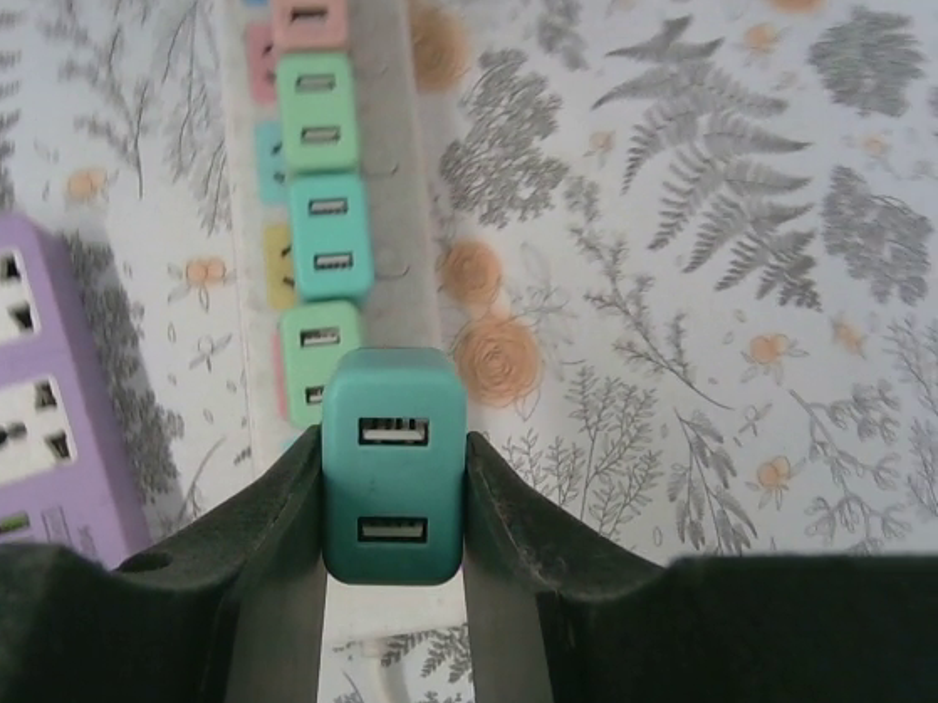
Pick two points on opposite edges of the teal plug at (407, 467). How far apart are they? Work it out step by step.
True size ≈ 2.5 cm
Edges: (323, 467), (463, 467)
Size in the image = 463 - 323 = 140 px
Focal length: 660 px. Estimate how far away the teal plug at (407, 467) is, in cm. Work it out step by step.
Distance from the camera = focal length × true size / size in the image = 660 × 2.5 / 140 = 11.8 cm
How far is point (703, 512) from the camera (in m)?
0.300
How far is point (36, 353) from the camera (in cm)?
24.2
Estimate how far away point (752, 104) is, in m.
0.322
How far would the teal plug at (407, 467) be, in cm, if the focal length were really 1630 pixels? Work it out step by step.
Distance from the camera = focal length × true size / size in the image = 1630 × 2.5 / 140 = 29.1 cm
